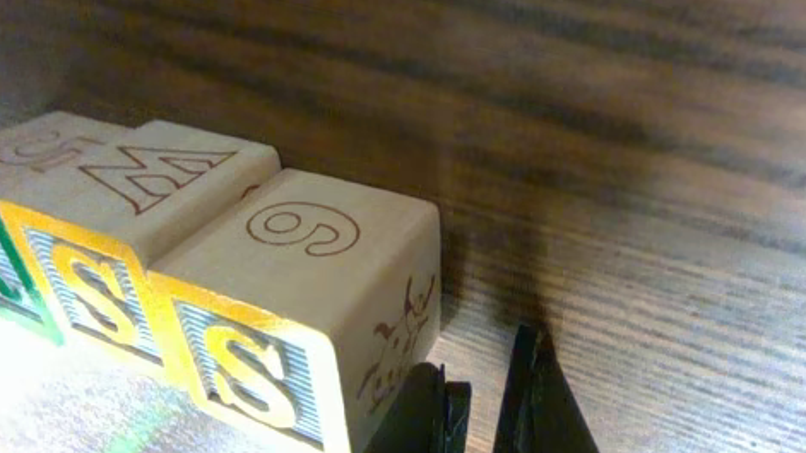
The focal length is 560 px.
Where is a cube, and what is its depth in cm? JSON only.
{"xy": [105, 214], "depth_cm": 7.9}
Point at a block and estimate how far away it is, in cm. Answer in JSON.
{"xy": [300, 286], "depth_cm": 7.0}
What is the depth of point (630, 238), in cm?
7.7
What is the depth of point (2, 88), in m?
0.123
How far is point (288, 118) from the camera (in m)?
0.092
